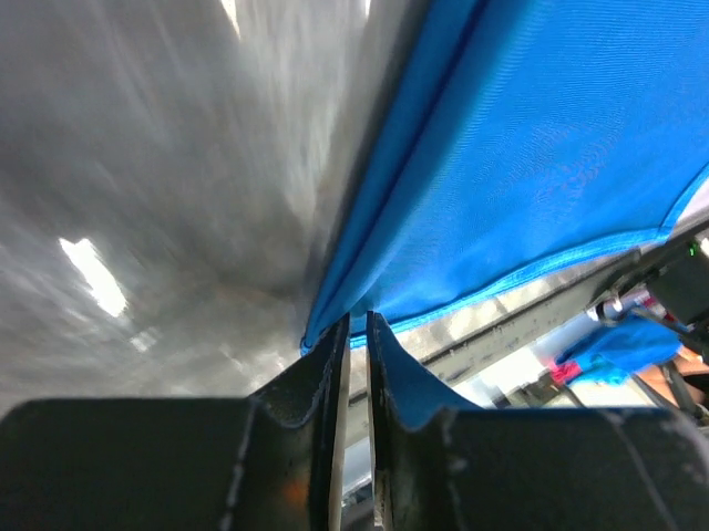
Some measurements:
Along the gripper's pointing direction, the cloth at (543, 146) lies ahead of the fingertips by 33 mm.
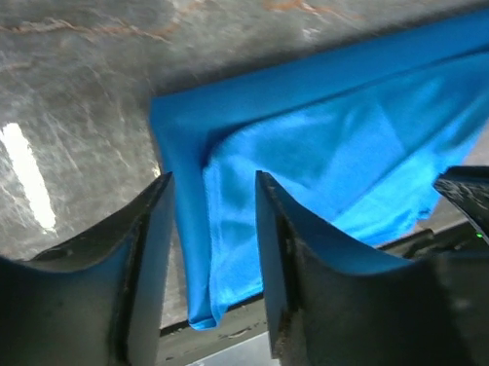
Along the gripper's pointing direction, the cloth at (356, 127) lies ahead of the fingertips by 55 mm.
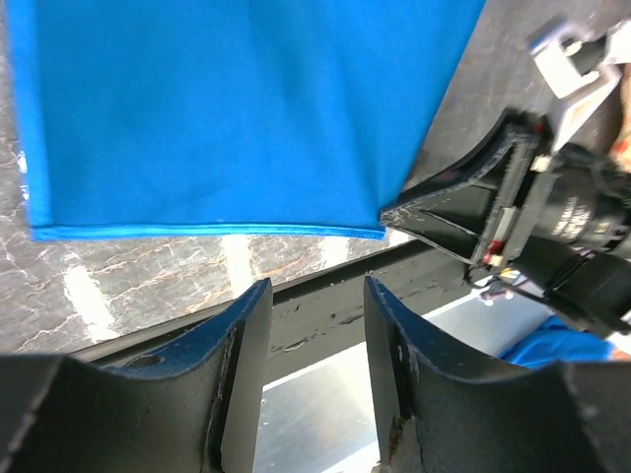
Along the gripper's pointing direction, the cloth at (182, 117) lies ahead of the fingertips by 101 mm.
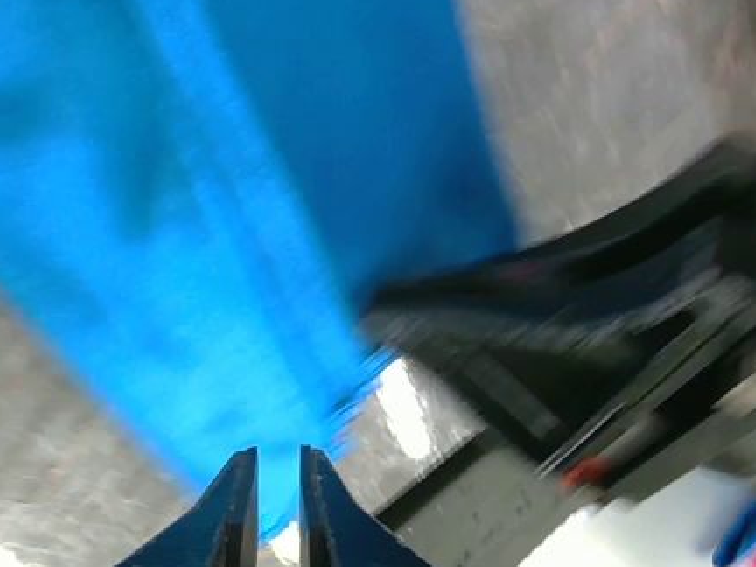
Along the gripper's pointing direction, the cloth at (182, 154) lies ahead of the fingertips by 89 mm.
